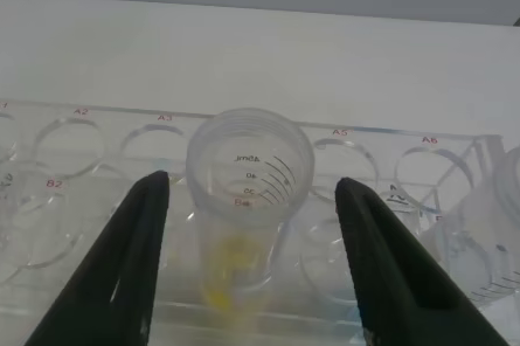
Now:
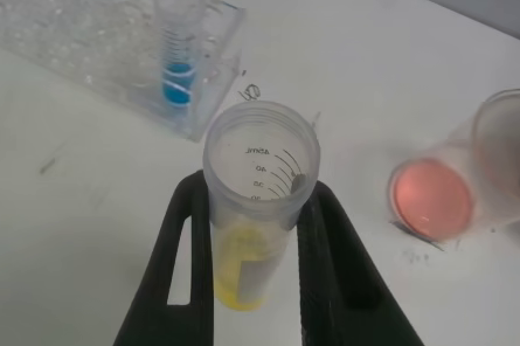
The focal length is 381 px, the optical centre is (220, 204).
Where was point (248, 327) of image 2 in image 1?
out of view
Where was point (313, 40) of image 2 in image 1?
[479, 129]
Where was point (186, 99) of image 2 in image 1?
hidden
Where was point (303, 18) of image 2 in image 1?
[444, 104]
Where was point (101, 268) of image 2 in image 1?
out of view
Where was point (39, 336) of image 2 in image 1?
out of view
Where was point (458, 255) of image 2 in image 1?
out of view
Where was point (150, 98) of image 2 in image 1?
[326, 314]
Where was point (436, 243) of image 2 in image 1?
out of view
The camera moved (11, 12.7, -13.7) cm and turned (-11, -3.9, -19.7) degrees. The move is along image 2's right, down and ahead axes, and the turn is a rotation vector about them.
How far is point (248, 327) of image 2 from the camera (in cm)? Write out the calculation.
Same point in image 1: out of view, so can't triangulate
Depth ≈ 28.3 cm
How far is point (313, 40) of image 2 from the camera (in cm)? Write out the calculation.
Same point in image 1: (479, 129)
Lens distortion: small
With the camera's turn undone = (479, 129) rotated by (11, 3.9, 19.7) degrees = (553, 152)
Parallax in x = 553 - 313 = 240 px
Pixels from centre = 553 - 220 = 333 px
Depth = (focal length * move right - pixels from centre * move ahead) / parallax = (381 * 11 - 333 * (-13.7)) / 240 = (4191 - (-4562.1)) / 240 = 8753.1 / 240 = 36.5 cm
